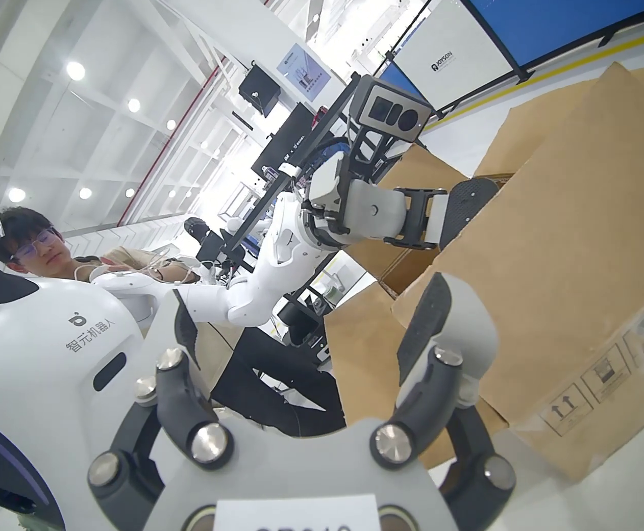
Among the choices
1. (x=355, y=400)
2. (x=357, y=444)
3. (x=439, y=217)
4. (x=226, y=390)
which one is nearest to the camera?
(x=357, y=444)

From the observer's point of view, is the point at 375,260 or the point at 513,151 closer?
the point at 513,151

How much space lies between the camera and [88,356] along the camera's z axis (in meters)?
0.294

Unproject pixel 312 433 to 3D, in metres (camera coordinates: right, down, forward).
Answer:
(-0.041, 0.710, 1.036)

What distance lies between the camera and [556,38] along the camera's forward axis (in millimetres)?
1703

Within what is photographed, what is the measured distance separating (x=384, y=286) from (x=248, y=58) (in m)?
3.896

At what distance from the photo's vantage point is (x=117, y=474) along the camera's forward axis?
0.181 feet

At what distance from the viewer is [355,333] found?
0.362m

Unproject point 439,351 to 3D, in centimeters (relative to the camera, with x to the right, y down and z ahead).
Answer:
(3.5, 2.6, 7.4)

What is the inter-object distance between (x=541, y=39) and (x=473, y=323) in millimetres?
3119

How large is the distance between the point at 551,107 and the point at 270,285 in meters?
0.454

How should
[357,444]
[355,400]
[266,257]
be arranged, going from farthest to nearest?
[266,257]
[355,400]
[357,444]

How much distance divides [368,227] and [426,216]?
0.049 m

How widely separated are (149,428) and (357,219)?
0.183 metres

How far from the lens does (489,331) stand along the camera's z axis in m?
0.077

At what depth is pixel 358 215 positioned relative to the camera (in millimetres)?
209

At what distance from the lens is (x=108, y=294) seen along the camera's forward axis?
1.288 ft

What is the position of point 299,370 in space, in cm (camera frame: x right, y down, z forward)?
(-10.3, 48.4, 113.4)

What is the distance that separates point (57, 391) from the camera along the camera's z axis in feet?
0.814

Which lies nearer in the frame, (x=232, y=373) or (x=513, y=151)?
(x=513, y=151)

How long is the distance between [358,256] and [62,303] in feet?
1.499

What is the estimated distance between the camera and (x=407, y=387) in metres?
0.074

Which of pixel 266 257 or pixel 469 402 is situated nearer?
pixel 469 402
